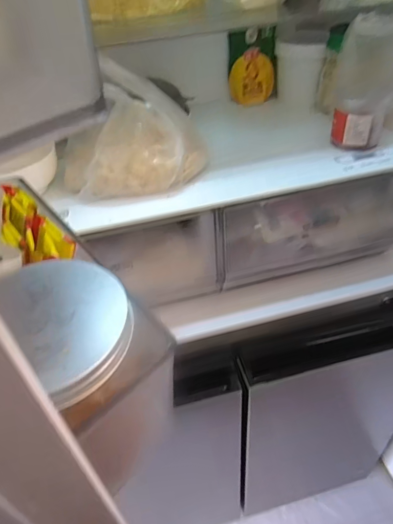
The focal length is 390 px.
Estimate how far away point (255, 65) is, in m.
0.81
